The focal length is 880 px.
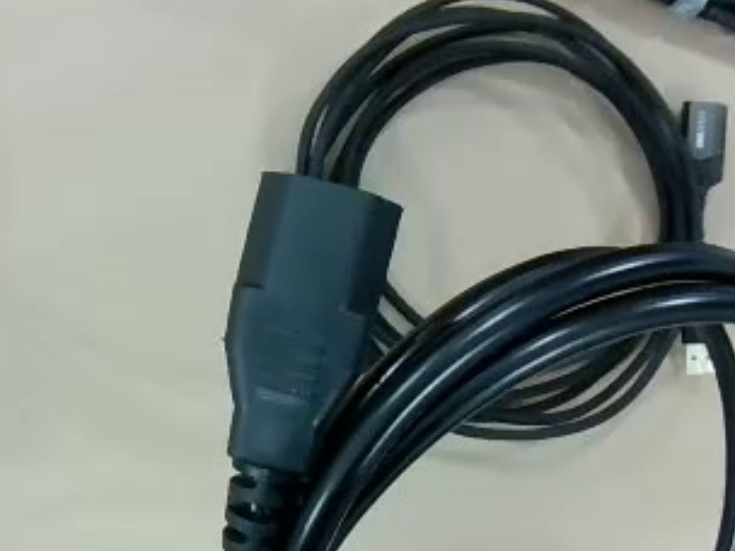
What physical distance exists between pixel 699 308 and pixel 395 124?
0.611 feet

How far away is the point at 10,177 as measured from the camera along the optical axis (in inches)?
11.49

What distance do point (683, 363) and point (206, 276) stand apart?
0.593 feet

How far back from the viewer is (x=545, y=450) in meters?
0.318

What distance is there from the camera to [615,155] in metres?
0.315

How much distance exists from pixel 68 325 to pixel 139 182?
2.20 inches

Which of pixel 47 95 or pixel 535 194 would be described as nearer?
pixel 47 95

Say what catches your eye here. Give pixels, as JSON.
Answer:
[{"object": "coiled black power cord", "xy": [301, 308]}]

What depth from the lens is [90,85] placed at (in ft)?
0.962

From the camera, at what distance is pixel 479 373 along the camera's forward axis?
130 millimetres

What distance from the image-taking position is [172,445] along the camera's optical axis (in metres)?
0.304

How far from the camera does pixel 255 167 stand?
30.1cm

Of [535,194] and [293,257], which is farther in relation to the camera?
[535,194]

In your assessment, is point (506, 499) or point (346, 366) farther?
point (506, 499)

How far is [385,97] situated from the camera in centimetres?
29.8

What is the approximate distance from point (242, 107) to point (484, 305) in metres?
0.189

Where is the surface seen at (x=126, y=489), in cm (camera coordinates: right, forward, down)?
(-8.6, 30.3, 7.7)

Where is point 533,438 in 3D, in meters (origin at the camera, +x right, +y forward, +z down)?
(0.060, 0.309, 0.057)
